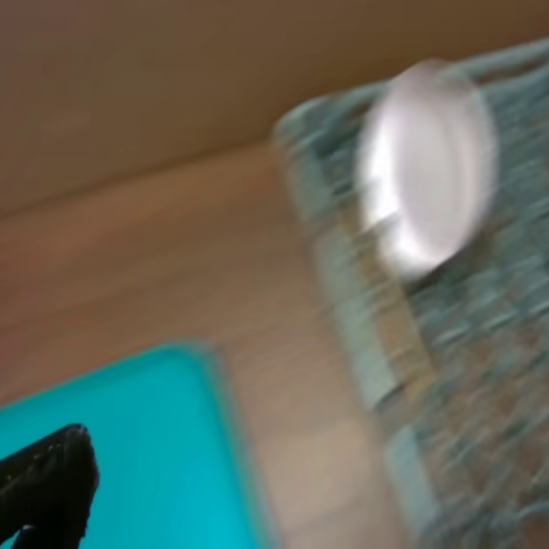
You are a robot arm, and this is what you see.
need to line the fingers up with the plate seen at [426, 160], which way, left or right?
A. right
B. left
A
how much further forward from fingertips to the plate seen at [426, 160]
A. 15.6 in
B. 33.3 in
A
